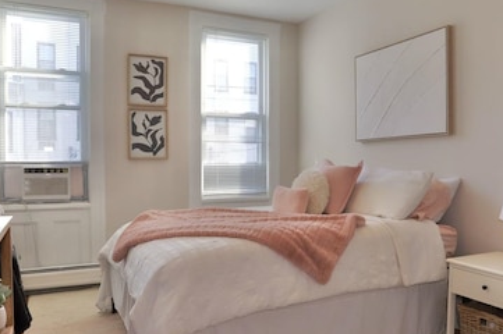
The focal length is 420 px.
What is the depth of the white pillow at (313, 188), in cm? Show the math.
Edge pixels: (310, 167), (310, 214)
Actual span ≈ 35.0 cm
Span in pixels = 214 - 167 = 47 px
Depth = focal length × actual span / span in pixels = 420 × 35.0 / 47 = 312.8 cm
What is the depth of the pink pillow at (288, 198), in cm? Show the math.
Edge pixels: (272, 200), (309, 200)
Actual span ≈ 27.5 cm
Span in pixels = 309 - 272 = 37 px
Depth = focal length × actual span / span in pixels = 420 × 27.5 / 37 = 312.2 cm
